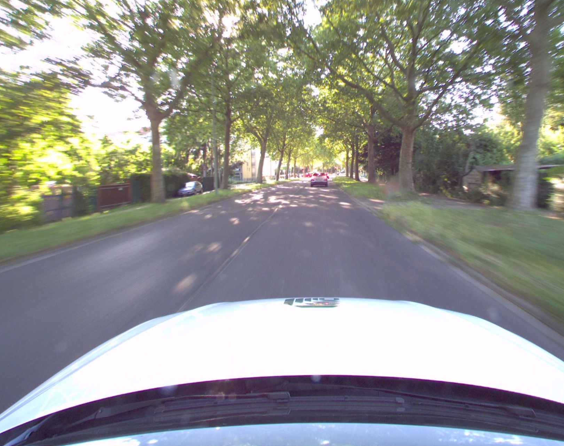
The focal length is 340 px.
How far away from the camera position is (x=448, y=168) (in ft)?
87.1

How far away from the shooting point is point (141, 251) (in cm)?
744

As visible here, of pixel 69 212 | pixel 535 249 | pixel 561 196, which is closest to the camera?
pixel 535 249

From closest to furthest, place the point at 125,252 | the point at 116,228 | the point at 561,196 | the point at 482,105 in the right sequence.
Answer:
the point at 125,252, the point at 116,228, the point at 561,196, the point at 482,105

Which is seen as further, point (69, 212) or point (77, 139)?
point (69, 212)

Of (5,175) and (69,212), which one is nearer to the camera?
(5,175)

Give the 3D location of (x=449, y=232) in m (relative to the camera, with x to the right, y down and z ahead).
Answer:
(3.65, 0.20, 7.23)

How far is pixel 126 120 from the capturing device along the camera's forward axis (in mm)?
19846

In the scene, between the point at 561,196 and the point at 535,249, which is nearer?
the point at 535,249

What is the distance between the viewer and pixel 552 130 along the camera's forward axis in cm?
3609

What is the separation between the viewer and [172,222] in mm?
11899

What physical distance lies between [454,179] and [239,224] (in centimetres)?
2168

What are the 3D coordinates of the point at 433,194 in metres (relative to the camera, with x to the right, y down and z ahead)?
(13.92, -2.63, 30.02)

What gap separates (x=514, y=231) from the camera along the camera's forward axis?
280 inches

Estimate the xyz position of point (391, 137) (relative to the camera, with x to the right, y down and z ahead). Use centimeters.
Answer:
(1494, -1136, 4371)

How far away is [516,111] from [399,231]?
5406 centimetres

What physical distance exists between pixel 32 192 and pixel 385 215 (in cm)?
1715

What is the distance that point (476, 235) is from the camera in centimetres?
642

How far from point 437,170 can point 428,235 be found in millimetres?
24351

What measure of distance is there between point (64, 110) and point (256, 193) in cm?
1590

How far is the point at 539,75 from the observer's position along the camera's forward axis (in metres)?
8.97

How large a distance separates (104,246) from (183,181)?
2952 centimetres

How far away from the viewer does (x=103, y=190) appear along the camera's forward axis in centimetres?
2394
